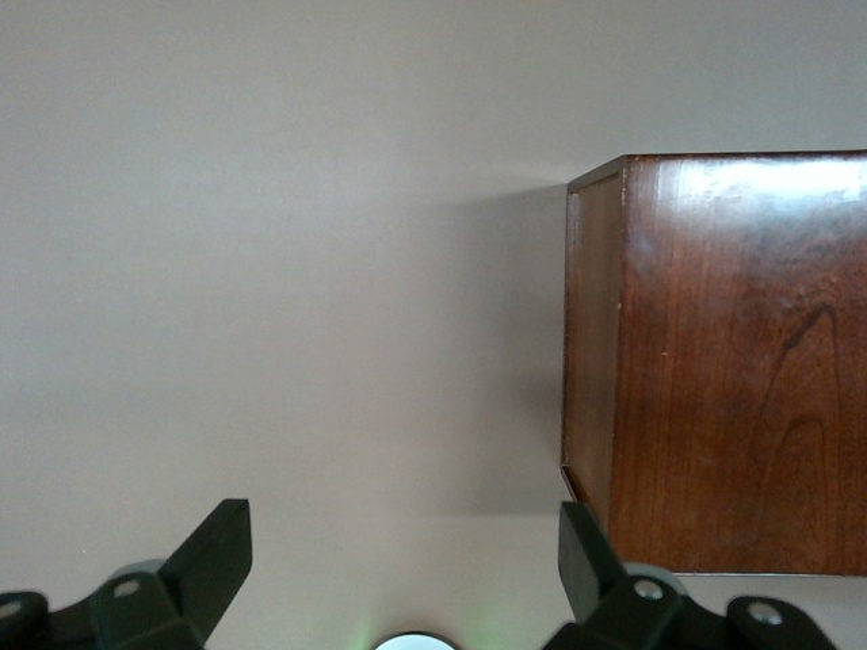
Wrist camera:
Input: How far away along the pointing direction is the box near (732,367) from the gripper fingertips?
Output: 9.7 inches.
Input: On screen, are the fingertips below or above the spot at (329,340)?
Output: Below.
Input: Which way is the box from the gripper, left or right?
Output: Right.
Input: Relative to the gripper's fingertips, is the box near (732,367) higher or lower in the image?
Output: Higher.
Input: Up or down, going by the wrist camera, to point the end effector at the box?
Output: Up.
